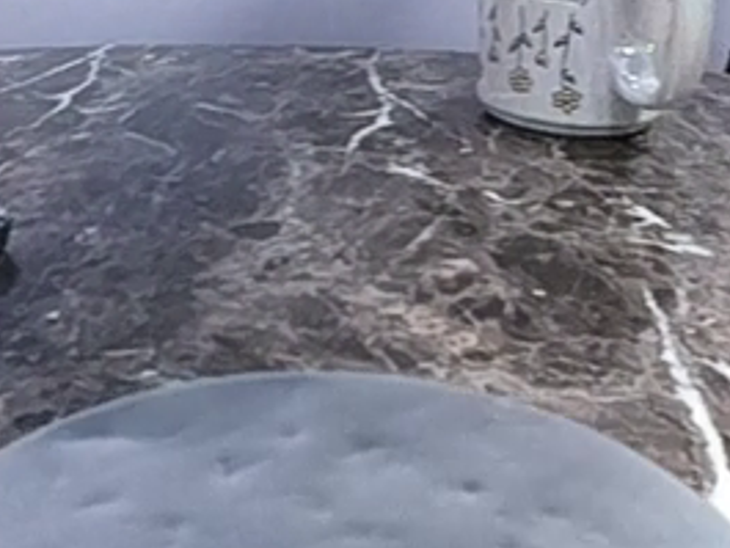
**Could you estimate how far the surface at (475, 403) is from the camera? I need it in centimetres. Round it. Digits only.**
9

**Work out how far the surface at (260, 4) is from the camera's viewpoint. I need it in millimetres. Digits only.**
645

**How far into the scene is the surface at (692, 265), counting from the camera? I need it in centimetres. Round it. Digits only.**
28

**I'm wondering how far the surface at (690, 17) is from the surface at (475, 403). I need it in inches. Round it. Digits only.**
11

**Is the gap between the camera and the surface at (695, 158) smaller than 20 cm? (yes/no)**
No.

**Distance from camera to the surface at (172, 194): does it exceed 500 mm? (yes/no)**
No.

